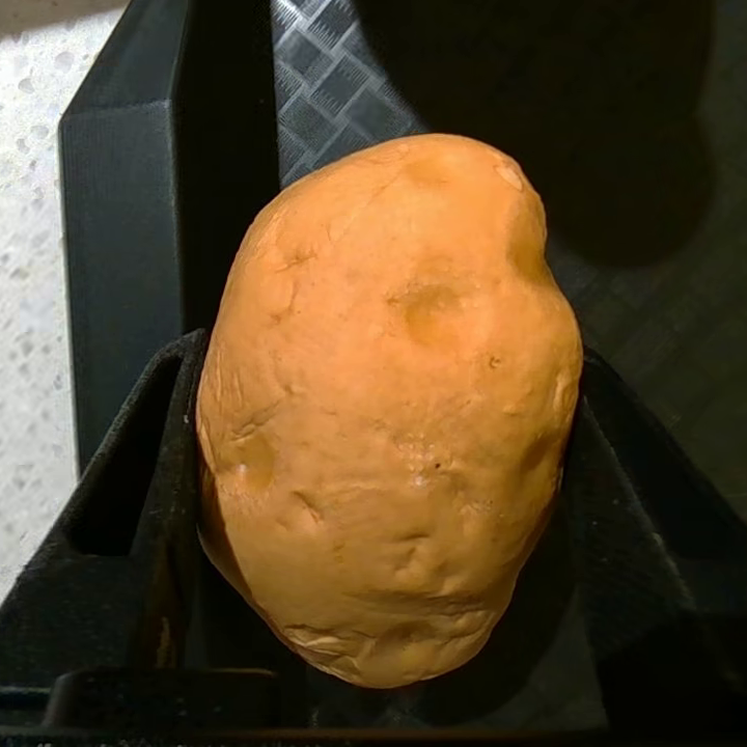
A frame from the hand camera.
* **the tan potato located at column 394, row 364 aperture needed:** 5 cm
